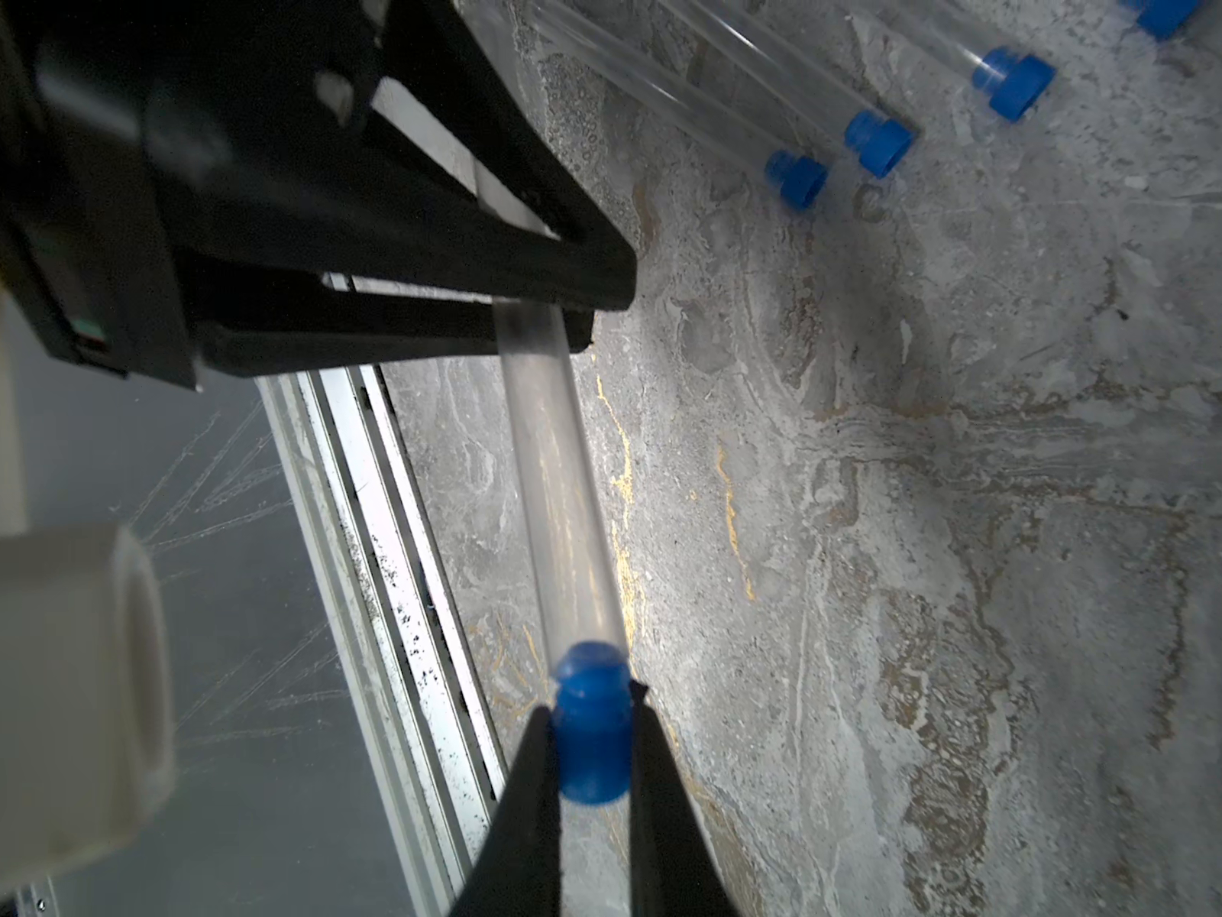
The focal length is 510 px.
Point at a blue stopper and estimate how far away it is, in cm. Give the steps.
Location: (593, 743)
Endpoints: (552, 723), (632, 723)
Size in pixels = 632 - 552 = 80 px
True size ≈ 1.3 cm
Distance = focal length * true size / size in pixels = 510 * 1.3 / 80 = 8.3 cm
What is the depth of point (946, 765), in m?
0.195
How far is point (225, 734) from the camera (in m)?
0.344
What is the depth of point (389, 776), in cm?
29.4
